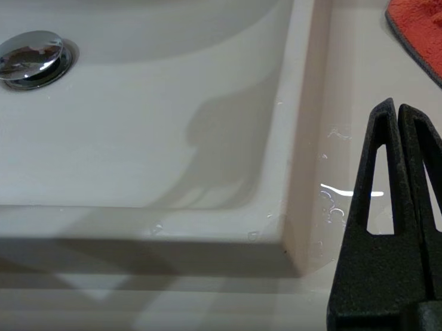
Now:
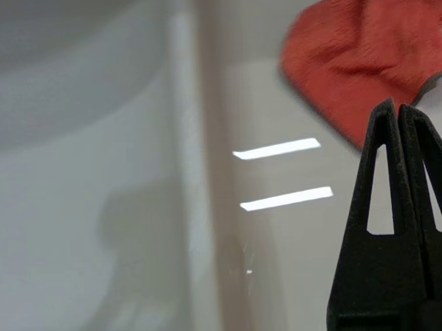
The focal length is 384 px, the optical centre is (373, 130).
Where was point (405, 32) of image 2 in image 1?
out of view
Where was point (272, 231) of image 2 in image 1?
[347, 148]
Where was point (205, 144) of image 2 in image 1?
[310, 36]
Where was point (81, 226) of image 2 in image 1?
[178, 120]
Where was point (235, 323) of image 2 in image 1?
[298, 195]
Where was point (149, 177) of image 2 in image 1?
[247, 88]
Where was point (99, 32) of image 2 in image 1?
out of view
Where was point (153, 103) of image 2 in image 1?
[267, 30]
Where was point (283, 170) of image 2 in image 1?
[370, 98]
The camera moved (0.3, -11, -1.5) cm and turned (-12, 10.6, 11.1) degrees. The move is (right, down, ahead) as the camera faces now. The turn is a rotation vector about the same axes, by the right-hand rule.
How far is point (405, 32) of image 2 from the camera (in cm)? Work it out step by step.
Same point in image 1: out of view, so can't triangulate
Depth ≈ 30.2 cm
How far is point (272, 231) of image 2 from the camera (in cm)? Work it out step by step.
Same point in image 1: (347, 148)
Lens distortion: small
Corrected for the turn = (347, 148) rotated by (12, -10.6, -11.1) degrees = (270, 79)
Shift in y = 79 − 231 = -152 px
Pixels from centre = 79 − 130 = -51 px
Depth = (focal length × move down − pixels from centre × move ahead) ÷ shift = (384 × (-11) − (-51) × (-1.5)) ÷ (-152) = (-4224 − 76.5) ÷ (-152) = -4300.5 ÷ (-152) = 28.3 cm
